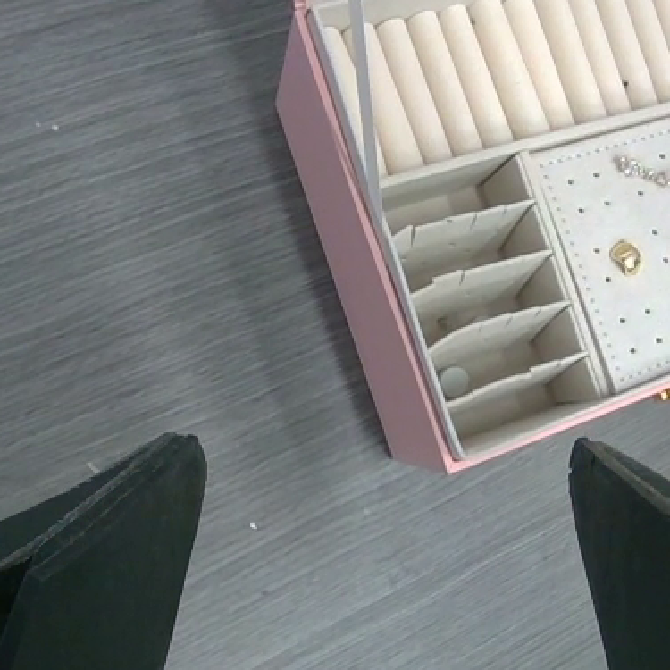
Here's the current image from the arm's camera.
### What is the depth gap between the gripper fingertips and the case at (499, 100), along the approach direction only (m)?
0.172

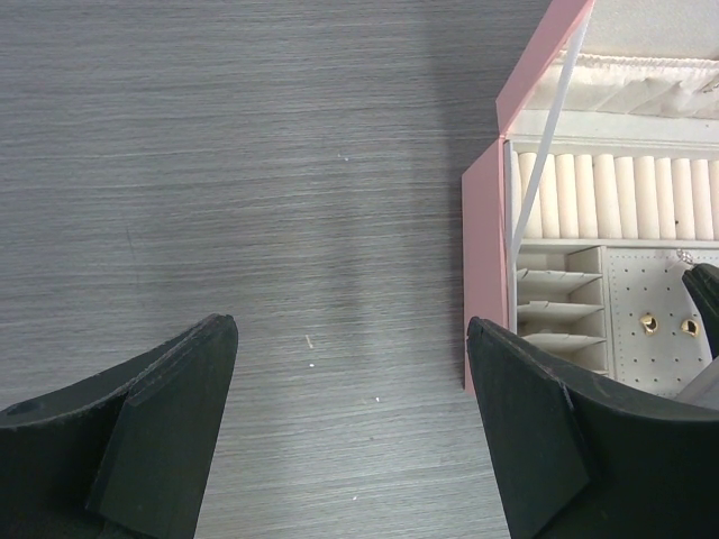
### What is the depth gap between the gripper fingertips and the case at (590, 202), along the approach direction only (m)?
0.138

